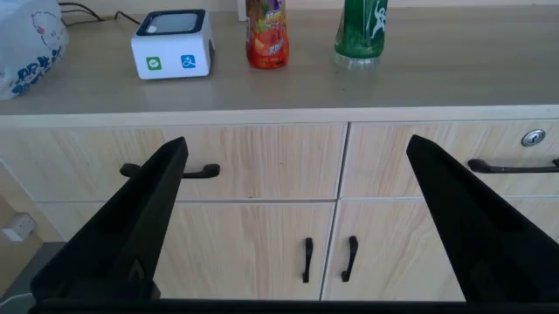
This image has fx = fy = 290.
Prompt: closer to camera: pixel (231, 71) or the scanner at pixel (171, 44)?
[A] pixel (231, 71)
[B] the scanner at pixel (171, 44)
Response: B

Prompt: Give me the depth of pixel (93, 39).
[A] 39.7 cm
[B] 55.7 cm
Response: B

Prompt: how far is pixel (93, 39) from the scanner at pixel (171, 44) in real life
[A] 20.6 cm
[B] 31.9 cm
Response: B

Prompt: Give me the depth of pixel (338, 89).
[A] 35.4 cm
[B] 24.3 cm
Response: A

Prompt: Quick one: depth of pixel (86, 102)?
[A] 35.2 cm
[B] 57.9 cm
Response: A

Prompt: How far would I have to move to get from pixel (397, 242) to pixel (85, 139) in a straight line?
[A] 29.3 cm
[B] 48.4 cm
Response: B

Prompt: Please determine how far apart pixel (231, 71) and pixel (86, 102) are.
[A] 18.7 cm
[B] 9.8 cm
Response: A

